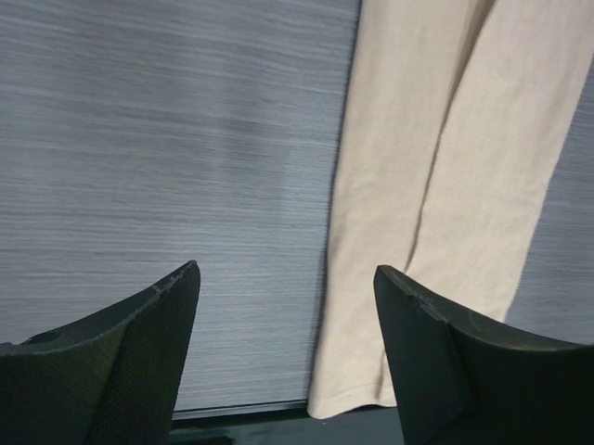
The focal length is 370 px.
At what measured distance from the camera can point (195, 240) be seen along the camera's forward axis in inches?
10.03

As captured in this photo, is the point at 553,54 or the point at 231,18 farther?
the point at 553,54

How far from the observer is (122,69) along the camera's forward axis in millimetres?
213

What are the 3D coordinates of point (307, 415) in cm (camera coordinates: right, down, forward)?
(0.9, 17.4, 33.0)

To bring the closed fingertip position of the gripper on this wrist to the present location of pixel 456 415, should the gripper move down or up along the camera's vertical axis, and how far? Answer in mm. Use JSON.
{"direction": "down", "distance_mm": 23}

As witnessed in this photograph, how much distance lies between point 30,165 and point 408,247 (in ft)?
0.90

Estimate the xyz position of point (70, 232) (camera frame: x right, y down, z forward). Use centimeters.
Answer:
(-14.6, 0.5, 23.1)

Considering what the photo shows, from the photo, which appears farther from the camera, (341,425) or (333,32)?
(341,425)

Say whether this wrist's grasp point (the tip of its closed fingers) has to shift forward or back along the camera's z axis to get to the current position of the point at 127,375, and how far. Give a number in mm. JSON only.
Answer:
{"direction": "back", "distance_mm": 67}

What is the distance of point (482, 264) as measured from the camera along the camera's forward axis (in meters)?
0.34

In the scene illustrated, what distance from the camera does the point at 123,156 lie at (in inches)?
8.93

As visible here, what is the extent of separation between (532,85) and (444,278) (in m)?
0.17

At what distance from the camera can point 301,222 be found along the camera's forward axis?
0.27 metres

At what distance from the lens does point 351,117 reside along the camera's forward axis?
10.22 inches

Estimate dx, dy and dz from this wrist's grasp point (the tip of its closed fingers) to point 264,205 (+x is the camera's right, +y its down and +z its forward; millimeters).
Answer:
(-20, -32, 112)

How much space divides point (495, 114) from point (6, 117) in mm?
338

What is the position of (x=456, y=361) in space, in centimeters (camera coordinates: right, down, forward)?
(3.4, 2.9, 7.7)

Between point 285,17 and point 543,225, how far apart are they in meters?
0.30

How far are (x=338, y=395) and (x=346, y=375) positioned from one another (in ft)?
0.06

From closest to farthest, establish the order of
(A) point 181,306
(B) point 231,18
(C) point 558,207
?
(A) point 181,306
(B) point 231,18
(C) point 558,207

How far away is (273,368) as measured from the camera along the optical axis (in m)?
0.30

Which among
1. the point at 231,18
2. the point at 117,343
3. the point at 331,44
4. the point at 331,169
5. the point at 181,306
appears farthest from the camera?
the point at 331,169

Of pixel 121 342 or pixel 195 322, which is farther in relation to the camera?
pixel 195 322

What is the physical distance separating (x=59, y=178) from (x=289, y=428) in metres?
0.28

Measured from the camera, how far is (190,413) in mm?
296

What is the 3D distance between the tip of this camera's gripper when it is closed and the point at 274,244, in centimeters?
12.4

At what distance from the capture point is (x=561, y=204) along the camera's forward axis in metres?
0.34
